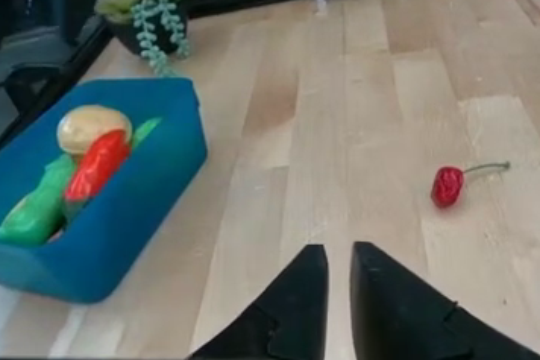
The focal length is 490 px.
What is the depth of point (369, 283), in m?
0.085
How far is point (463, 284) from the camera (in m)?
0.277
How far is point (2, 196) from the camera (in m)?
0.371
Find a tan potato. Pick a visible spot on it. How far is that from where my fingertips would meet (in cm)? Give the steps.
Where the fingertips would meet: pixel (340, 269), depth ~ 11.0 cm
Tan potato: pixel (88, 122), depth ~ 37.1 cm
Forward = object depth - fingertip depth = 37.1 - 11.0 = 26.1 cm
Right of the fingertips ~ -16.6 cm
Down from the fingertips ~ -6.5 cm
Total distance = sqrt(forward**2 + right**2 + down**2) = sqrt(26.1**2 + (-16.6)**2 + (-6.5)**2) = 31.6 cm
